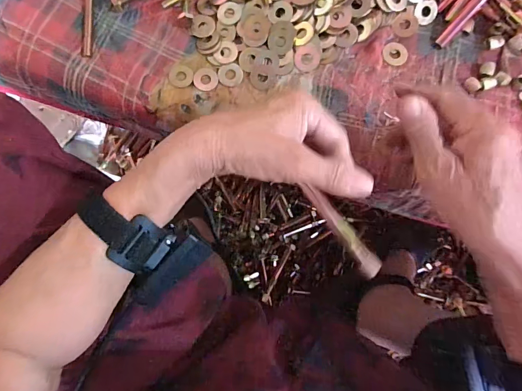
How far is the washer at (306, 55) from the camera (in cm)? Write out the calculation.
Edge pixels: (309, 41), (309, 73)
True size ≈ 3.1 cm
Size in the image = 73 − 41 = 32 px
Focal length ≈ 370 px
Distance = focal length × true size ÷ size in the image = 370 × 3.1 ÷ 32 = 35.8 cm
